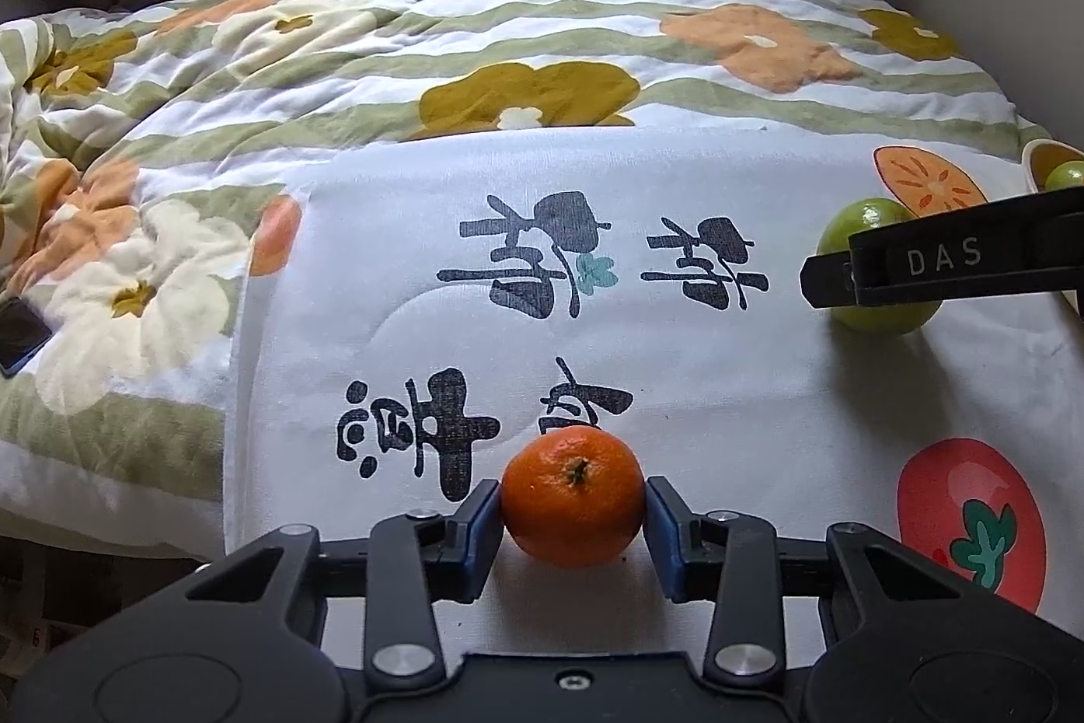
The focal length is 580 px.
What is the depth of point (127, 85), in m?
0.624
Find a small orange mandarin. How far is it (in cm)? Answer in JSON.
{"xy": [573, 495], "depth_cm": 13.5}
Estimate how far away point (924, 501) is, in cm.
17.8
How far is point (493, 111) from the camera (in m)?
0.601
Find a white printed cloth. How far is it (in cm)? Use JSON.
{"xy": [740, 367], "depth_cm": 20.7}
